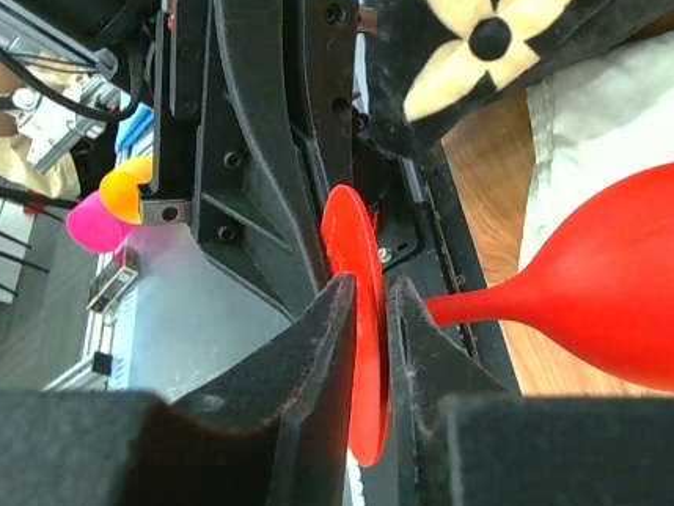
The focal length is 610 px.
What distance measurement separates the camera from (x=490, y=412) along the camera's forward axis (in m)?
0.033

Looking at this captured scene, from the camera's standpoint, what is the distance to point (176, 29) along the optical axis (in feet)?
0.649

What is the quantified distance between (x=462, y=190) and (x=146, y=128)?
0.752 metres

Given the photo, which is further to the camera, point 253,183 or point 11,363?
point 11,363

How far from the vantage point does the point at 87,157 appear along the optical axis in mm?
1570

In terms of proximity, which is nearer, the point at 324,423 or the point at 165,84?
the point at 324,423

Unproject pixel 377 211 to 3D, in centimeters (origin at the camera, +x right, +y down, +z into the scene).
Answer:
(4.0, -4.0, 58.5)

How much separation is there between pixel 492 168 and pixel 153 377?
482 millimetres

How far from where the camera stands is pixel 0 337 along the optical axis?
3.761 m

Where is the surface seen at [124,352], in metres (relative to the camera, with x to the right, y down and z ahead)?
(-0.274, 0.129, 0.837)

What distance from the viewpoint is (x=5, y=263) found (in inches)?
154.15

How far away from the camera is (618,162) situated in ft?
1.362

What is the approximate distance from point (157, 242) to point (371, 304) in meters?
0.803

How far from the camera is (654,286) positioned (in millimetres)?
162

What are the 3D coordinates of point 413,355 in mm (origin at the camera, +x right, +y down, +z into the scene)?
(12, 16, 94)

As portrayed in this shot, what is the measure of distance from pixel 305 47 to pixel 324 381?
14.2 centimetres

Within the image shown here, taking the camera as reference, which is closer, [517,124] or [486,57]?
[486,57]

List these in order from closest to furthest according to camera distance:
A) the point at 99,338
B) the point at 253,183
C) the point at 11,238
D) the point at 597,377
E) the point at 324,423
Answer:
1. the point at 324,423
2. the point at 253,183
3. the point at 597,377
4. the point at 99,338
5. the point at 11,238

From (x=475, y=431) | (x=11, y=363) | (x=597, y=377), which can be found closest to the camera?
(x=475, y=431)

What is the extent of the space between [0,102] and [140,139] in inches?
18.09

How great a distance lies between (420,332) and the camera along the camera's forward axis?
10.5 cm

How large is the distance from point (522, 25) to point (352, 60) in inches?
8.87

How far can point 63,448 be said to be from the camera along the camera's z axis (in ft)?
0.111
